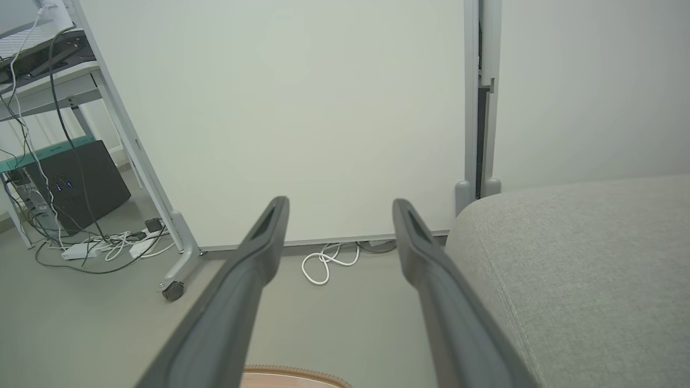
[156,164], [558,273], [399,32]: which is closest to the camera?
[558,273]

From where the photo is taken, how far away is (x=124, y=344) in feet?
2.41

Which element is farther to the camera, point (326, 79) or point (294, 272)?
point (294, 272)

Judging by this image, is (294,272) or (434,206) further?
(294,272)

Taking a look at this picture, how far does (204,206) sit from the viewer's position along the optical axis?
2.983 feet

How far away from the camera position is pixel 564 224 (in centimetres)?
32.8

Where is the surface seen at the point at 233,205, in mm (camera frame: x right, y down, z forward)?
(-372, 45, 890)

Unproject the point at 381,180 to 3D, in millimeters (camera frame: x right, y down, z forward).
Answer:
(112, -34, 775)

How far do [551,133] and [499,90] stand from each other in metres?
0.18

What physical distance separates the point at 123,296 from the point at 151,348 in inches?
14.70

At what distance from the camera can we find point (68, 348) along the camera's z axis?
752mm

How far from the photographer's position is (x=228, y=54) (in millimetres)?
671

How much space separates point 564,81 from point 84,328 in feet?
5.11

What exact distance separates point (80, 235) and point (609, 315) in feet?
7.04

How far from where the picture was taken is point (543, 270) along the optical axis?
27.9cm

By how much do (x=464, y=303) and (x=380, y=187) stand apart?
2.386ft

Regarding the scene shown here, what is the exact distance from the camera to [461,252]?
401 millimetres

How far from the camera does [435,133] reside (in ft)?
2.27

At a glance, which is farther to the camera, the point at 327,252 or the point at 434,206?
the point at 327,252

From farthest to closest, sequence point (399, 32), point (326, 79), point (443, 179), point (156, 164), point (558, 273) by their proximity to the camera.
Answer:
point (156, 164)
point (443, 179)
point (326, 79)
point (399, 32)
point (558, 273)

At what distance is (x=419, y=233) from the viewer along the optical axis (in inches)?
3.50

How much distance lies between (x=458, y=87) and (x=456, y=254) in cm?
42.7

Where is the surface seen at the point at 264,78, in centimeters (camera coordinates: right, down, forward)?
(-20.5, -29.9, 68.6)
